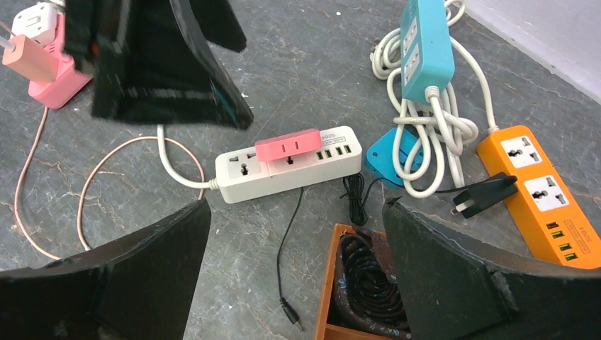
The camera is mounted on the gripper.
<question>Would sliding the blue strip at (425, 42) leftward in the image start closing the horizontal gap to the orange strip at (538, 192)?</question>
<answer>no</answer>
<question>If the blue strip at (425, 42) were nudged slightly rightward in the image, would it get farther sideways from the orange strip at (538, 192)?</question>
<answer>no</answer>
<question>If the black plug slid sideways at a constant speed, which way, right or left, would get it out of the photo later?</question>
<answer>left</answer>
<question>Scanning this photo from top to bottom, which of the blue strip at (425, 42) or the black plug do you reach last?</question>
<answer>the black plug</answer>
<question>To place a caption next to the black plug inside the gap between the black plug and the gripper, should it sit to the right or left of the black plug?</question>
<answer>left</answer>
